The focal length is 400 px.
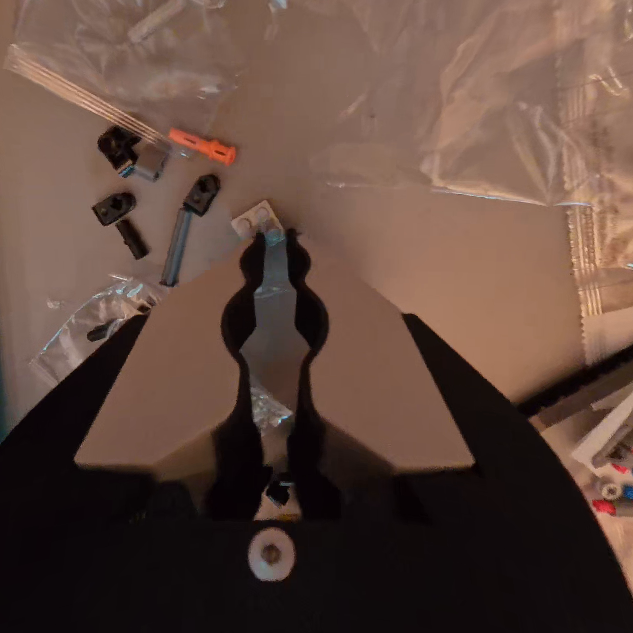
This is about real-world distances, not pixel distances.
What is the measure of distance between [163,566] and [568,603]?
0.161 feet

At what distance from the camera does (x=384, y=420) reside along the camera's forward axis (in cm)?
7.4

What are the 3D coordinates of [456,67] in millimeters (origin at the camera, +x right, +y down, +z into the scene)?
(46, -84, 133)

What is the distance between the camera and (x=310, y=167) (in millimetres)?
143

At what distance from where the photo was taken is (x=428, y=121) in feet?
0.456

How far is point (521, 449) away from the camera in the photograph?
7.3cm

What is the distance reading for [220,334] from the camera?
0.286 feet

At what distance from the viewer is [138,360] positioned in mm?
80

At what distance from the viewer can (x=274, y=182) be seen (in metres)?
0.145

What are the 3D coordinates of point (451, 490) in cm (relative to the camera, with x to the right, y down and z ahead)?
(1.9, 2.5, 6.6)

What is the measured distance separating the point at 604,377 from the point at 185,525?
0.162 metres

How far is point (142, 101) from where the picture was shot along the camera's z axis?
0.439 ft

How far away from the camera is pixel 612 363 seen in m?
0.169

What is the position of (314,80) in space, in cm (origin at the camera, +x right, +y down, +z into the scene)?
(-0.2, -8.3, 13.3)

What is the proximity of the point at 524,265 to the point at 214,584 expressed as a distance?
14.8 centimetres
